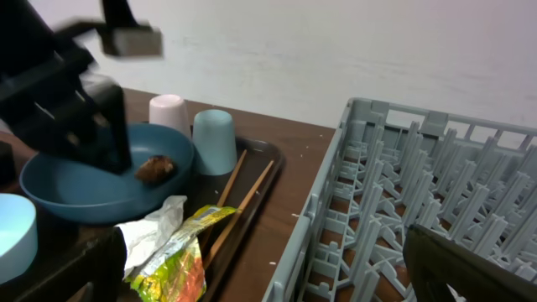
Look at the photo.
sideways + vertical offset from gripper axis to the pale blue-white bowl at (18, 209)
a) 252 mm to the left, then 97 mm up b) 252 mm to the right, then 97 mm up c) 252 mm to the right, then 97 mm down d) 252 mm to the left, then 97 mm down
d
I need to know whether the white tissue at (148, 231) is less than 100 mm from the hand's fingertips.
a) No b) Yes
a
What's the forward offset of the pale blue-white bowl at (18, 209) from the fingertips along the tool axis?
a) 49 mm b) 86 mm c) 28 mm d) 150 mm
d
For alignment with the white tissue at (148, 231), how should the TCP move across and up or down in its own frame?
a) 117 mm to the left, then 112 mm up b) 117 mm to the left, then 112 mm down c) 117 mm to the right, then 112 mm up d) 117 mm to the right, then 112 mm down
b
